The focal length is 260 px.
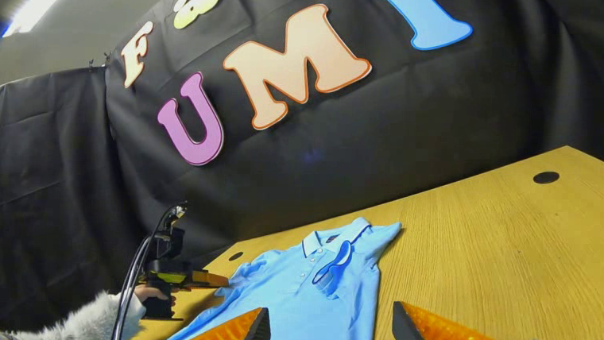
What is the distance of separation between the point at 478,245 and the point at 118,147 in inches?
52.62

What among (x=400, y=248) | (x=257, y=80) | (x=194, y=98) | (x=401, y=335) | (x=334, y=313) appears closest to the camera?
(x=401, y=335)

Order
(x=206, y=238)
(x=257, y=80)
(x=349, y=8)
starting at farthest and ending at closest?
(x=206, y=238)
(x=257, y=80)
(x=349, y=8)

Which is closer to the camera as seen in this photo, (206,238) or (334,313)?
(334,313)

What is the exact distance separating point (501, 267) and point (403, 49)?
21.91 inches

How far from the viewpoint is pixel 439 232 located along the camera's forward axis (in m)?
0.357

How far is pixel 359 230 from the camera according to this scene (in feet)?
1.670

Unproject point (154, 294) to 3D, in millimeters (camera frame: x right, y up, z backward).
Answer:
(-274, -238, -348)

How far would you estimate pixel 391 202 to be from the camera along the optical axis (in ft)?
2.010

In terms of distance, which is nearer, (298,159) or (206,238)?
(298,159)

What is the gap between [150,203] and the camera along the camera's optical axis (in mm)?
965

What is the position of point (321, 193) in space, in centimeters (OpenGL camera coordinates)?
(5.4, -7.3, -70.0)

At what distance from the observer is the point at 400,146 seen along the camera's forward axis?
0.581 m

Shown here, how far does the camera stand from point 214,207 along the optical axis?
2.802 feet

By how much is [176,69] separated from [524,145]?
1089mm

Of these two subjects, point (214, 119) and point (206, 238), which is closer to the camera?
point (214, 119)

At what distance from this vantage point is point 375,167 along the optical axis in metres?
0.619

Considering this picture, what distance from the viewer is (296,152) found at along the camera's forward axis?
694 mm

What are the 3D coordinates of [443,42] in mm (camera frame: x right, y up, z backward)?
(323, 364, -469)

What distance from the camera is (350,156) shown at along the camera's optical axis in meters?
0.639

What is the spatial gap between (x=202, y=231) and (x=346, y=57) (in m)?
0.837

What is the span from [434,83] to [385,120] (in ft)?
0.524

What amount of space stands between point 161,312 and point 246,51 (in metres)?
0.765
